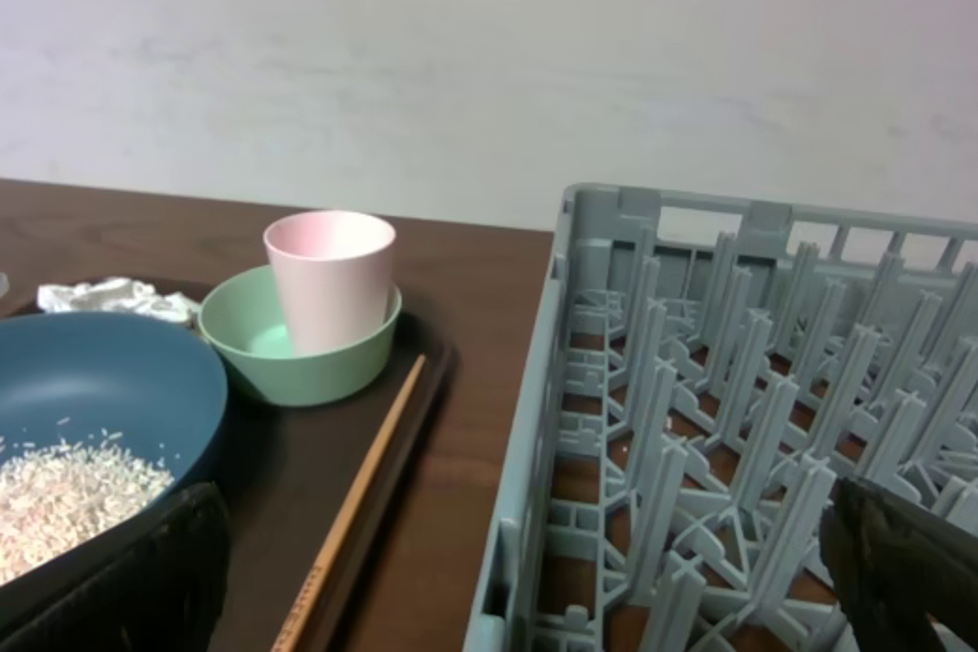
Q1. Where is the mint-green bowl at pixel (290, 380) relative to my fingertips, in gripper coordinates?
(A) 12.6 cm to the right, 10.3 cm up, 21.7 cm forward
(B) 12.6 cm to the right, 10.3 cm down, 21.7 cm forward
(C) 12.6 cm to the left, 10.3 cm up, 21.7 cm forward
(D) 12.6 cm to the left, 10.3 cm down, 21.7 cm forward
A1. D

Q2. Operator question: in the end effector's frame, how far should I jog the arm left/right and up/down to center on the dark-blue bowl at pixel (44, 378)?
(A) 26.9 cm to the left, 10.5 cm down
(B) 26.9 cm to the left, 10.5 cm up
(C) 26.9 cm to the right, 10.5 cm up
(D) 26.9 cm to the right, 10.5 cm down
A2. A

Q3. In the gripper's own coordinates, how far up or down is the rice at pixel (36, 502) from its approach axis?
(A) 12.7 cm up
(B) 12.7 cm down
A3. B

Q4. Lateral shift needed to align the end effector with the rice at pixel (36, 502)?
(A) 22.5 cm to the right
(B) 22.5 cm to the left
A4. B

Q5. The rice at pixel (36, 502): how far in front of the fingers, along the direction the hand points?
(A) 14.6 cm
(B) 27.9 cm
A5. A

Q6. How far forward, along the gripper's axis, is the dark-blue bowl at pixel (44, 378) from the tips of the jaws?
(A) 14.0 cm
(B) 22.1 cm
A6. B

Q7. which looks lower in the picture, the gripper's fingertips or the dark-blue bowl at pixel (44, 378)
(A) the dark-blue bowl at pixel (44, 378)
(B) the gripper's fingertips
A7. B

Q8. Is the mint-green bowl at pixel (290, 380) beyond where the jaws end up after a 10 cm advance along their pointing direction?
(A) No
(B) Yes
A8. B

